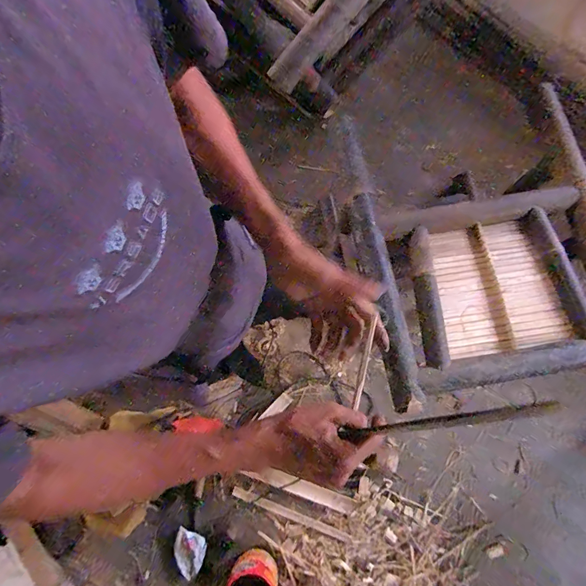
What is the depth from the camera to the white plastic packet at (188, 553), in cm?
114.1
